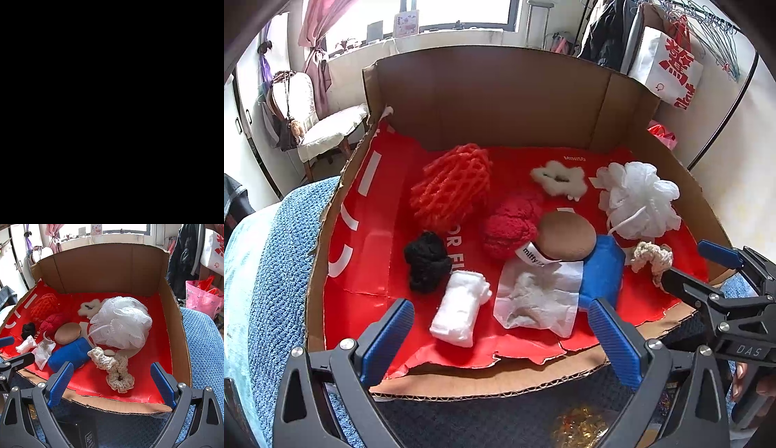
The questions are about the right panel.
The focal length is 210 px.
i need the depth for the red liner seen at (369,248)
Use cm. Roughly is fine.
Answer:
about 13 cm
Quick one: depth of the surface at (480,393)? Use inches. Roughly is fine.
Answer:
about 3 in
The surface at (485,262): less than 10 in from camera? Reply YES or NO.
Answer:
YES
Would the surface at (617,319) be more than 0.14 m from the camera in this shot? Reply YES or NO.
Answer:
NO
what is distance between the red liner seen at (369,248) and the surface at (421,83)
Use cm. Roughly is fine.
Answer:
about 17 cm
